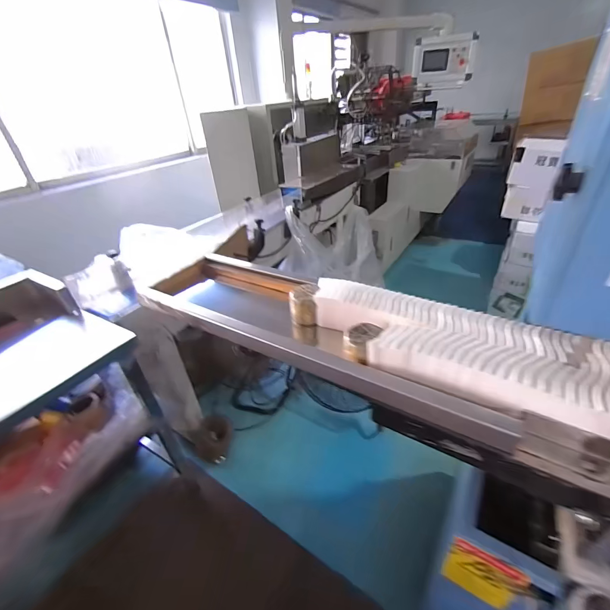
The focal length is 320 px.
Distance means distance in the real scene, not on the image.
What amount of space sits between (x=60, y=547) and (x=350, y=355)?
4.947ft

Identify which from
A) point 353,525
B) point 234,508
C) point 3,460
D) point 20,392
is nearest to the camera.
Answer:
point 3,460

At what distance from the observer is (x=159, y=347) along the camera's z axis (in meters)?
1.172

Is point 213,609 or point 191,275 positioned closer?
point 191,275

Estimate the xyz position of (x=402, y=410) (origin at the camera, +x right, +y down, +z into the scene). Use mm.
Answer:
(191, 207, 617)

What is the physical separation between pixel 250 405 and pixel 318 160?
167.6 centimetres

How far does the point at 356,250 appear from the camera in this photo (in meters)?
2.249

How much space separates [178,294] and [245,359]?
85.7 cm

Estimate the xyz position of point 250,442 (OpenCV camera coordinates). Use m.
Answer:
(-0.271, 0.688, 1.585)

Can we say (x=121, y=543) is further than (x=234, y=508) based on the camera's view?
No

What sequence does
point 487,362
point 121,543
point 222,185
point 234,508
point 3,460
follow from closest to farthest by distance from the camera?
1. point 487,362
2. point 3,460
3. point 121,543
4. point 234,508
5. point 222,185

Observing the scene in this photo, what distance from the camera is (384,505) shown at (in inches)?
61.45

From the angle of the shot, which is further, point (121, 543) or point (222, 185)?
point (222, 185)

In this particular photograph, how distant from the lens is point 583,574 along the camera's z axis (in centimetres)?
49.5

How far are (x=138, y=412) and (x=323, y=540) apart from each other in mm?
1124

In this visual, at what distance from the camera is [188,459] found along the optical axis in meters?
1.295

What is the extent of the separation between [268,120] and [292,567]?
2.915m

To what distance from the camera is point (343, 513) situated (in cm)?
158.0

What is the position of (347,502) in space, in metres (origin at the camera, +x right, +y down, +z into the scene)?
(0.213, 1.002, 1.600)

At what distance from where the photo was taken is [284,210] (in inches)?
64.47

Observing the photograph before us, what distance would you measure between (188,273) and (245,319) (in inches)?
12.30

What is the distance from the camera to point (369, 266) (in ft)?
6.896

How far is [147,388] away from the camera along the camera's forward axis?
1068 mm
